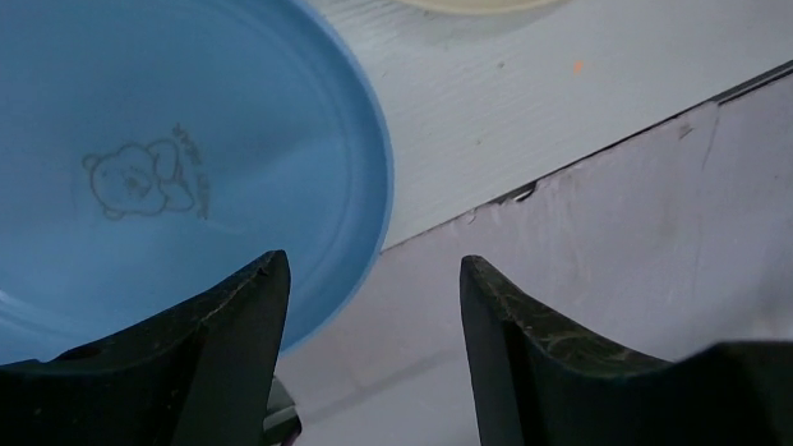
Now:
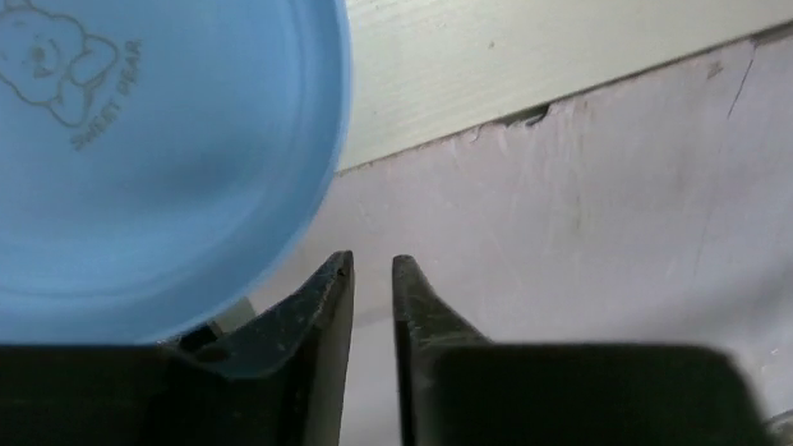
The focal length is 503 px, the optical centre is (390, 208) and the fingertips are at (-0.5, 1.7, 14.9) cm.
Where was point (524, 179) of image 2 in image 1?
[520, 246]
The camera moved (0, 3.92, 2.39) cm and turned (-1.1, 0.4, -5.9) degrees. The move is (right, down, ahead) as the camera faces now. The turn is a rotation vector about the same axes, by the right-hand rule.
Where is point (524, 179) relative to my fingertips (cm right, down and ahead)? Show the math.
In image 1: (520, 246)
Lens distortion: small
Corrected for the turn = (520, 246) rotated by (1.1, -0.4, 5.9) degrees = (512, 249)
Parallax in y = 249 − 179 = 70 px
Pixels from centre = 249 − 208 = 41 px
Depth = (focal length × move down − pixels from centre × move ahead) ÷ parallax = (503 × 3.92 − 41 × 2.39) ÷ 70 = (1971.76 − 97.99) ÷ 70 = 1873.77 ÷ 70 = 26.8 cm
Right of the camera = (x − centre x) × depth ÷ focal length = (524 − 390) × 26.8 ÷ 503 = 7.1 cm
Down from the camera = (y − centre y) × depth ÷ focal length = (179 − 208) × 26.8 ÷ 503 = -1.5 cm
From the fingertips = (right, down, depth) − fingertips = (7.1, -1.5, 26.8) − (-0.5, 1.7, 14.9) = (7.6, -3.2, 11.9) cm
Between the fingers? no
